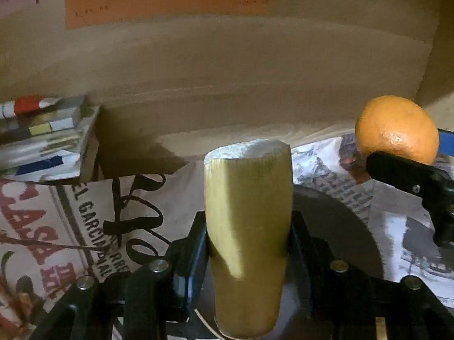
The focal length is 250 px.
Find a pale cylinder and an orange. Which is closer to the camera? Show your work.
Pale cylinder: pixel (248, 179), depth ≈ 9.0 cm
Orange: pixel (391, 124), depth ≈ 13.7 cm
Comparison: 9.0 < 13.7
Closer: pale cylinder
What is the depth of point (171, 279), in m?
0.072
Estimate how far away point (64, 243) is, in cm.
15.9
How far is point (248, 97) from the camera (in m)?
0.289
